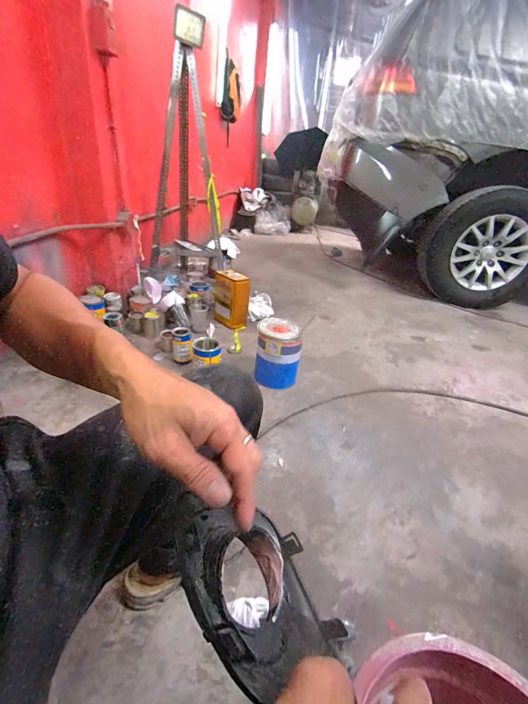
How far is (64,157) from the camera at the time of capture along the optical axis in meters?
1.221

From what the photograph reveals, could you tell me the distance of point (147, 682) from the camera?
1.574ft

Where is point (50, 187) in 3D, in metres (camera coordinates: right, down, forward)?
(-0.799, -0.613, 1.188)

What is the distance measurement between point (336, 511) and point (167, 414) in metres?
0.665

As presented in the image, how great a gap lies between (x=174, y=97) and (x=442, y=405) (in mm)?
1788

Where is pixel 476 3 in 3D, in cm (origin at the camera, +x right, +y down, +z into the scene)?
(98.0, -161.2, 146.9)

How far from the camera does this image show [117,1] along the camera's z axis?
1801 mm

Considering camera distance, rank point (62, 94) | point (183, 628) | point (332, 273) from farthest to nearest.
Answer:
point (332, 273)
point (62, 94)
point (183, 628)

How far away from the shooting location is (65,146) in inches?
47.96

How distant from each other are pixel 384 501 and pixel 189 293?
4.177 feet

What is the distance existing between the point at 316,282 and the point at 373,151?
2.647ft

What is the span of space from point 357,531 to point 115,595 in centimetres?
49.2

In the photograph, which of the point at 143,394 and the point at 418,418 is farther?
the point at 418,418

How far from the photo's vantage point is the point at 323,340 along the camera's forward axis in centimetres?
154.6

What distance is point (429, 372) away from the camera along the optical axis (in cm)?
129.5

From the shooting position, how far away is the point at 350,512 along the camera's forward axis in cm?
74.8

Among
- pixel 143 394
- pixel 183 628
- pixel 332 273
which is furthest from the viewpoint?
pixel 332 273

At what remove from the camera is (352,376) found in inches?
48.75

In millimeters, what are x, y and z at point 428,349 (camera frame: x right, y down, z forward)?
(795, -13, 1534)

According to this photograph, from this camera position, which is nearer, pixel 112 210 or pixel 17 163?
pixel 17 163

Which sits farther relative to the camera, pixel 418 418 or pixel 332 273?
pixel 332 273

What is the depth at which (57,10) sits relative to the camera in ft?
3.434

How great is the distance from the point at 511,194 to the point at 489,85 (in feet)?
1.792
